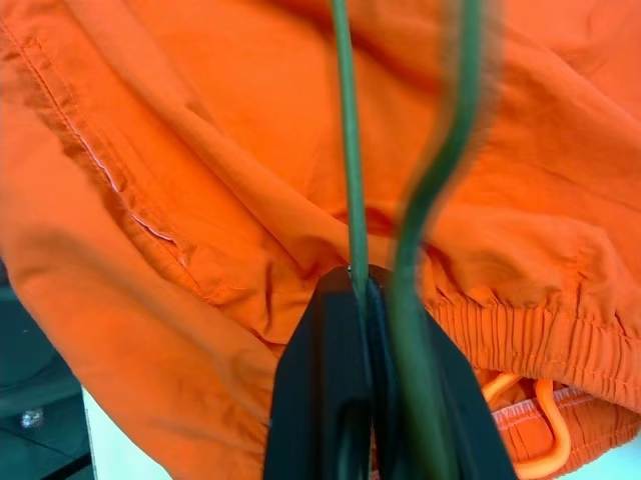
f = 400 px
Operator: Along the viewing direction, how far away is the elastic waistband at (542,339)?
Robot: 10.9 centimeters.
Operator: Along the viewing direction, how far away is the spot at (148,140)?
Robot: 12.7 centimeters.
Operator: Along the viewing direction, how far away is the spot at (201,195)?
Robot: 12.4 centimeters.
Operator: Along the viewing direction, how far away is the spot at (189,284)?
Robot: 11.6 centimeters.
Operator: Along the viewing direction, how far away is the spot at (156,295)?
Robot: 10.8 centimeters.
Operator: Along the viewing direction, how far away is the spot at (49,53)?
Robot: 13.2 centimeters.
